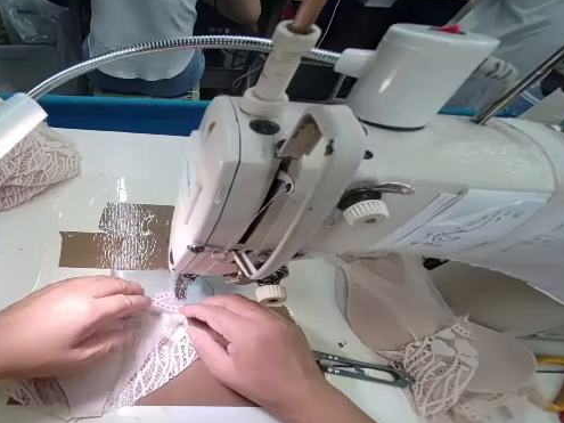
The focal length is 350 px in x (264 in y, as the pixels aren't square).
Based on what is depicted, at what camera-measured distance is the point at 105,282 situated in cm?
24.4

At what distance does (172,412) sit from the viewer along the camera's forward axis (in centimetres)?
22.8

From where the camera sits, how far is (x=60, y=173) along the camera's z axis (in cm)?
37.3

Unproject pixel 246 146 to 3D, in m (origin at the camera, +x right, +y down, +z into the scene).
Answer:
(-0.016, -0.035, 0.168)

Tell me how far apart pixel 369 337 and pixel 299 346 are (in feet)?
0.374

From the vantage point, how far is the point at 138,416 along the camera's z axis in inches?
8.38

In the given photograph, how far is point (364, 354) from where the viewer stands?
0.344 metres

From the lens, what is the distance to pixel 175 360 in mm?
263

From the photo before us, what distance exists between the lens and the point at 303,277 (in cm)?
39.7

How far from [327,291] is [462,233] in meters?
0.192

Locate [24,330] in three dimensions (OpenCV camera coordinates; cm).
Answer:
(-14.7, 8.8, 16.5)

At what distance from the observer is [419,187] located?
0.194m

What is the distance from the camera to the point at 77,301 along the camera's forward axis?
20.1 centimetres

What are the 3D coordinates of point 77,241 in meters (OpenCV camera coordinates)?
(-0.201, 0.030, 0.331)

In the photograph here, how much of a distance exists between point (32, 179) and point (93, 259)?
0.136 meters
